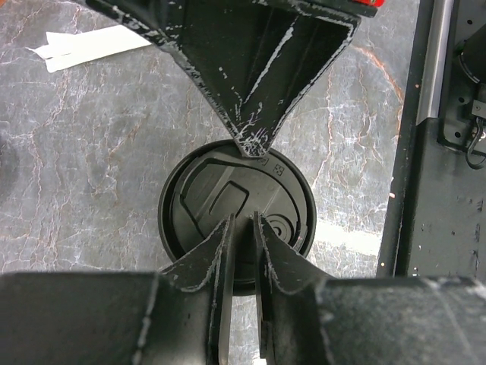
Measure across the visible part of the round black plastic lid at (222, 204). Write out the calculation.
True span: about 8.2 cm
Edges: (170, 176), (307, 251)
Span in the image = sqrt((307 - 170)^2 + (251 - 176)^2) = 156 px
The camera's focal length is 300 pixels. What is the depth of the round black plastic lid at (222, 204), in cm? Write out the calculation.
Depth = focal length * true span / span in the image = 300 * 8.2 / 156 = 15.8 cm
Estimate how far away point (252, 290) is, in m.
0.148
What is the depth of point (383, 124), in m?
0.295
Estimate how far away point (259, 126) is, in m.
0.140
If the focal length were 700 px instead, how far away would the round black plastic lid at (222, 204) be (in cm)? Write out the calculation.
Depth = focal length * true span / span in the image = 700 * 8.2 / 156 = 36.8 cm
